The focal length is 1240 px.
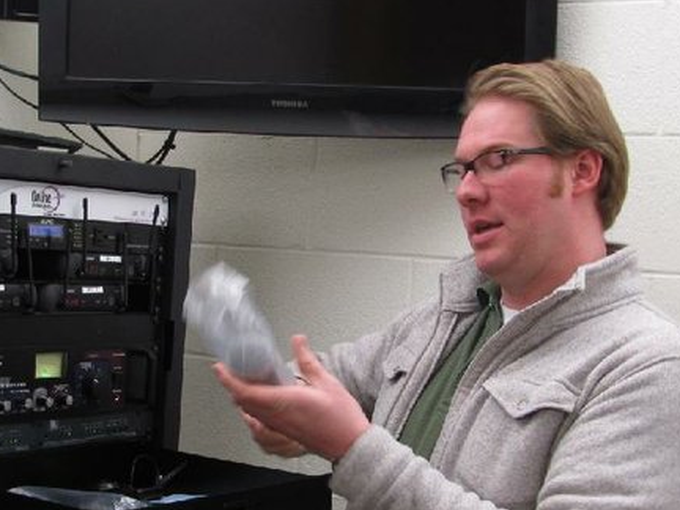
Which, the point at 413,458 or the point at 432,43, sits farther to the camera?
the point at 432,43

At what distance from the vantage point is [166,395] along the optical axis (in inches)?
80.2

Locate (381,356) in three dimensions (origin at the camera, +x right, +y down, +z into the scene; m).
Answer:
(0.06, 0.15, 1.86)

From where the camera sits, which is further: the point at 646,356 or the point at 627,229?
the point at 627,229

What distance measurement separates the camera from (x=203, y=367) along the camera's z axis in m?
2.48

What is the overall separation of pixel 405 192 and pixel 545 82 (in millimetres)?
662

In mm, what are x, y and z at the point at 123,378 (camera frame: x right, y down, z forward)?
(-345, 197, 1978)

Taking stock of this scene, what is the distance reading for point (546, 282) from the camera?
1.59m

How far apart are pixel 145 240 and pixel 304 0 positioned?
488 mm

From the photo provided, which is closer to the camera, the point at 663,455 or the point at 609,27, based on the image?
the point at 663,455

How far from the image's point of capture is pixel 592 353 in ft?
4.83

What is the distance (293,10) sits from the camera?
212 cm

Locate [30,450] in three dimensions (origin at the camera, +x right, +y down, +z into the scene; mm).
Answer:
(-456, 289, 1824)

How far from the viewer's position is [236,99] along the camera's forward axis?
7.07 ft

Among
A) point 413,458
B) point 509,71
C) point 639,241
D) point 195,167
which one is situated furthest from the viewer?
point 195,167

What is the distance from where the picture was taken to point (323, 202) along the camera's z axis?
91.4 inches

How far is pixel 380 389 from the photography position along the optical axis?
71.5 inches

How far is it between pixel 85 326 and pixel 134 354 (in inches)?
4.5

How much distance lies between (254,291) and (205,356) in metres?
0.18

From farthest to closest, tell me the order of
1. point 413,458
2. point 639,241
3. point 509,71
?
point 639,241
point 509,71
point 413,458

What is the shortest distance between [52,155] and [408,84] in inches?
24.1

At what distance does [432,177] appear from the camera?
2.19m

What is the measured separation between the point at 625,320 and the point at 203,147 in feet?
3.86
